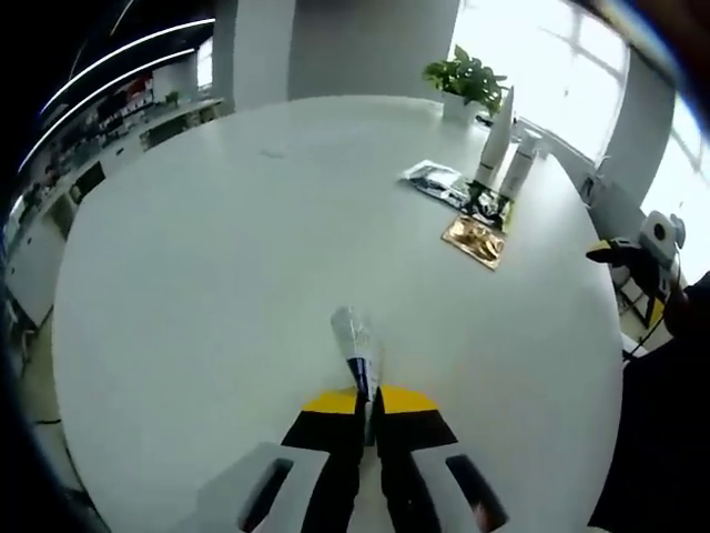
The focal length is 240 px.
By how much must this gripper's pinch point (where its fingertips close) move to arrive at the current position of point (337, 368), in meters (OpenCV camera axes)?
(-0.014, 0.001, 0.005)

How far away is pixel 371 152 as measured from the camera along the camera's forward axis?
34.1cm

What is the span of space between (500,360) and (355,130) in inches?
19.14

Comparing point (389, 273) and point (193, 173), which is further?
point (193, 173)

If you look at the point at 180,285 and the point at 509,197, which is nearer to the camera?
the point at 180,285

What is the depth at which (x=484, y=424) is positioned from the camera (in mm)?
112

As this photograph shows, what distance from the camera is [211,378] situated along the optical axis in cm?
11.1

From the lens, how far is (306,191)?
244 mm

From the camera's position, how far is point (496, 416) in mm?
115

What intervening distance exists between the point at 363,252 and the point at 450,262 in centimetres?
7.8

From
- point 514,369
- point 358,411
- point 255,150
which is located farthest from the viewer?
point 255,150

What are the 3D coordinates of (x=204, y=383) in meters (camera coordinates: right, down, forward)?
(-0.098, 0.063, 0.108)

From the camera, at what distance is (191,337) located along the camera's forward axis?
12.4 cm

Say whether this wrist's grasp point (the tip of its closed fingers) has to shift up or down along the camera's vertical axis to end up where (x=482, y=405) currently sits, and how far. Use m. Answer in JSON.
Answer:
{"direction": "down", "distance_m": 0.029}

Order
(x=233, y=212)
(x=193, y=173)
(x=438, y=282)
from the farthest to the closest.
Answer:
(x=193, y=173), (x=233, y=212), (x=438, y=282)

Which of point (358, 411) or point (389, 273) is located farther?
point (389, 273)

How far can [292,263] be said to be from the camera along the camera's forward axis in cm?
17.5

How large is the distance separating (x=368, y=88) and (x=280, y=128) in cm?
224.1

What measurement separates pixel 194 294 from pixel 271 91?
2760mm

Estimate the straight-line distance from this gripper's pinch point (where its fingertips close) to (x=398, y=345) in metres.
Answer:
0.031

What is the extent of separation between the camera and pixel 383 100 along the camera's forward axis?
873mm

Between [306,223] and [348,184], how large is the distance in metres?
0.087

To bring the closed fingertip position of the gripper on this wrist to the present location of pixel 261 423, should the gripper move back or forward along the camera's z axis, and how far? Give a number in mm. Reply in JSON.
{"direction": "back", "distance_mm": 23}

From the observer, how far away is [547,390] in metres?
0.126

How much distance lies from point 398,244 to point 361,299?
0.223ft

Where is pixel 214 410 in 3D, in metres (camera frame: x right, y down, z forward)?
(-0.087, 0.075, 0.099)

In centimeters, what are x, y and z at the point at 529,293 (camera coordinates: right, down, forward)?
(15.8, 1.3, 18.7)
